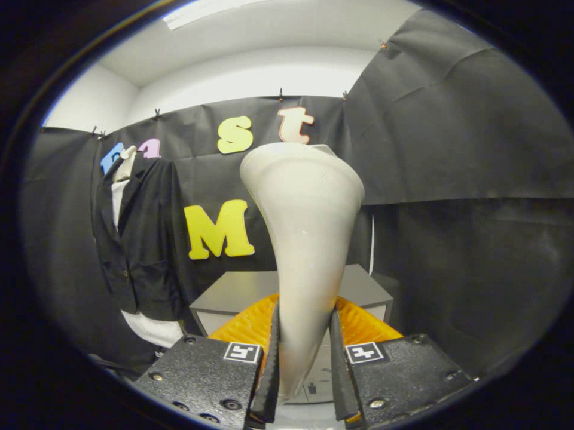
- depth gap the spot at pixel [204, 278] vs the dark suit jacket at pixel [144, 239] (cm): 47.5
- the spot at pixel [433, 312] z-depth (cm): 40.4
- distance to the spot at pixel [373, 250] minus distance to the spot at pixel [364, 98] (cm): 27.0
- distance from camera to the spot at pixel [408, 123] (cm): 43.7
